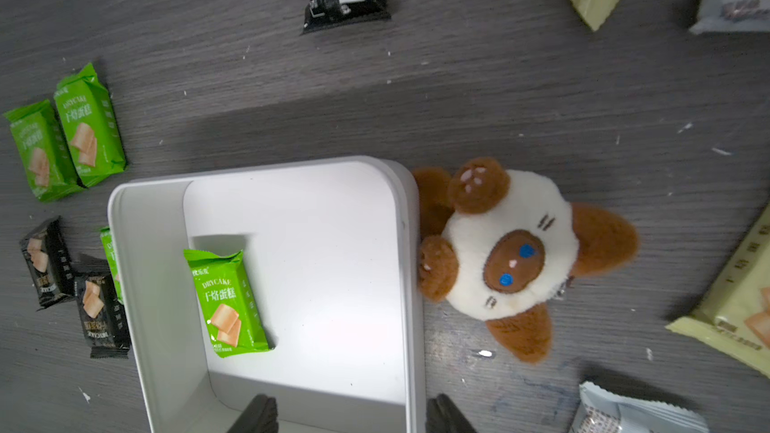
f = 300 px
Q: Okay, and how long is the green packet at pixel <230, 311>?
A) 2.9 inches B) 1.4 inches
A: A
Q: what is distance of the plush toy to the camera
A) 5.5 inches B) 10.7 inches
A: A
